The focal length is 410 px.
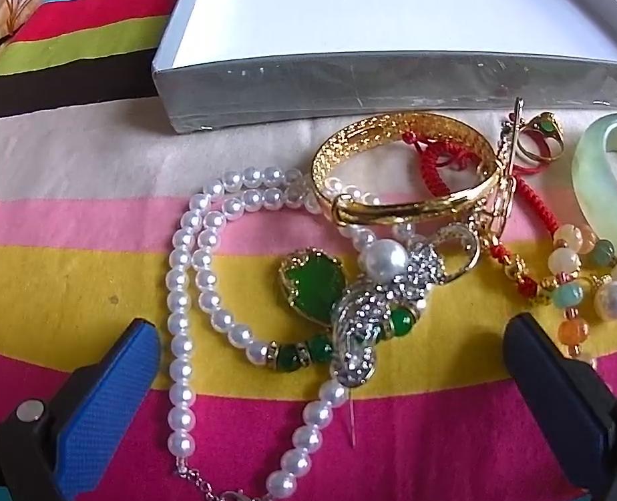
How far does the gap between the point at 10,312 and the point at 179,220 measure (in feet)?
0.26

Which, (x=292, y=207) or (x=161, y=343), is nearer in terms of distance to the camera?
(x=161, y=343)

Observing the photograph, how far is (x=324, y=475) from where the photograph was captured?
0.10m

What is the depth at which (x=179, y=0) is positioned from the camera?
0.546ft

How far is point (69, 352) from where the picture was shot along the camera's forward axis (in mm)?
119

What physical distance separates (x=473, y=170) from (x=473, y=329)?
60 millimetres

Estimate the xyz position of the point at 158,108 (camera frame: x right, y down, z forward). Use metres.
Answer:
(-0.070, -0.064, 0.174)

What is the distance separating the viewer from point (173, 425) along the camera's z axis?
0.339ft

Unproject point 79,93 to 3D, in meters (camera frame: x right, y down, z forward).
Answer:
(-0.127, -0.082, 0.188)

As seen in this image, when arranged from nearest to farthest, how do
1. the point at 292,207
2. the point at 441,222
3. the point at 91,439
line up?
the point at 91,439 < the point at 441,222 < the point at 292,207

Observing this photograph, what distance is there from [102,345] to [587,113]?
23.0 centimetres

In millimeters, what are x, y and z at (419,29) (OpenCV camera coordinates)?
(59, -118, 193)

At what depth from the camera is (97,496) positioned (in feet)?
0.32

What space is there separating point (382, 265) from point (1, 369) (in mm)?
138

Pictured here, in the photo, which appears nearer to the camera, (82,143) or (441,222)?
(441,222)

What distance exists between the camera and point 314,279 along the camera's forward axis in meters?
0.12

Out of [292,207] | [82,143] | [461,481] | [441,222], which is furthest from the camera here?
[82,143]

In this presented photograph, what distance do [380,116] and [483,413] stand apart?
0.11m

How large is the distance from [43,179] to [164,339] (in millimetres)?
103

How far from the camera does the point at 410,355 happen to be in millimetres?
114

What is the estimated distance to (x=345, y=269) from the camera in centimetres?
12.8

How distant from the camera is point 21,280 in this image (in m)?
0.13

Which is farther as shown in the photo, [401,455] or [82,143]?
[82,143]
